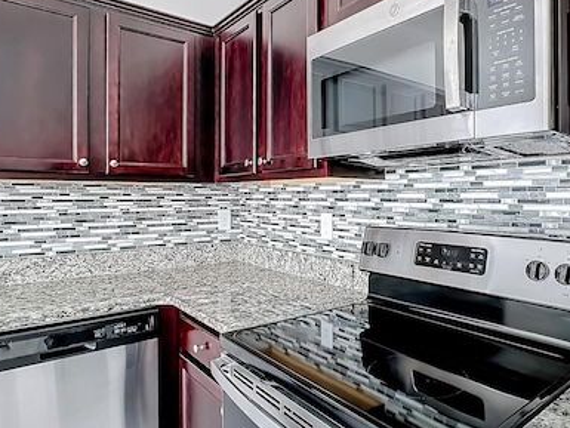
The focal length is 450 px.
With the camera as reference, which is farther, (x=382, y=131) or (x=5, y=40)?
(x=5, y=40)

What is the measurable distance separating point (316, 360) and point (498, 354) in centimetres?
46

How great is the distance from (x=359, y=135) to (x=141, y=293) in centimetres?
108

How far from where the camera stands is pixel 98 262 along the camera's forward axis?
220 cm

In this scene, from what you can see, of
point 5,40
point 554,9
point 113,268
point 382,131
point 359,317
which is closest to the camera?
point 554,9

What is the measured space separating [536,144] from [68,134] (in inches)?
66.9

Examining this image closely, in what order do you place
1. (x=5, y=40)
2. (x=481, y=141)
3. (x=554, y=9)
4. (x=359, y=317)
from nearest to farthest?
(x=554, y=9) < (x=481, y=141) < (x=359, y=317) < (x=5, y=40)

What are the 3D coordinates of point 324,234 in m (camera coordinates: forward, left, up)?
(1.94, -0.18, -0.09)

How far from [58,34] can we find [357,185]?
1310mm

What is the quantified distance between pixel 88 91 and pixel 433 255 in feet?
4.92

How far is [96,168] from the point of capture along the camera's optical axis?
6.35ft

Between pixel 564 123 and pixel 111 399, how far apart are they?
1679mm

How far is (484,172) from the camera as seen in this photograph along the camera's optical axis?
4.26 feet

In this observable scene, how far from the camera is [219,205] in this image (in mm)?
2569

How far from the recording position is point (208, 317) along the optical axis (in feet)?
4.89

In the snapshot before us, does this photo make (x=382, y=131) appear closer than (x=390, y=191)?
Yes

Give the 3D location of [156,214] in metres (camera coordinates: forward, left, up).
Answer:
(2.37, 0.64, 0.01)

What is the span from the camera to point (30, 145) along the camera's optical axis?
5.89 feet

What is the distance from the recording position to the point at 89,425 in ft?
5.48

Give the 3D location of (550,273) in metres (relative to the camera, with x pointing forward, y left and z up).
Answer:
(1.05, -0.66, -0.15)

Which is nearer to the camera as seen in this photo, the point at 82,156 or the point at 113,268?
the point at 82,156

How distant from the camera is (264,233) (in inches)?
93.7

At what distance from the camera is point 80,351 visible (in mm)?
1650
